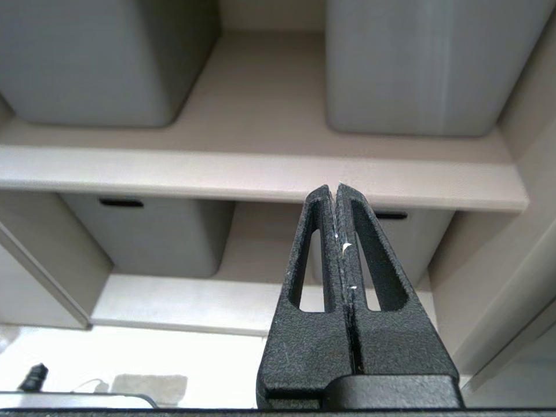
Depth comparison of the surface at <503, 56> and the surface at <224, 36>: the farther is the surface at <224, 36>.
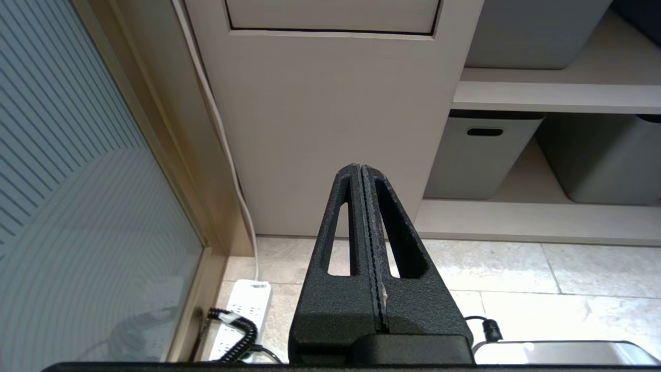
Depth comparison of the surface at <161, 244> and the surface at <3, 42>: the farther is the surface at <161, 244>.
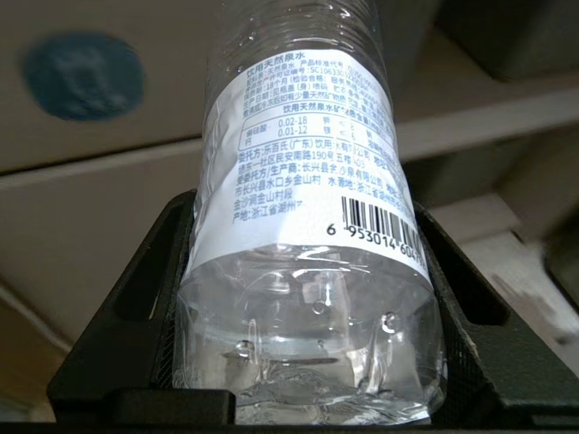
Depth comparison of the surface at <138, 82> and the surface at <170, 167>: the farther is the surface at <170, 167>.
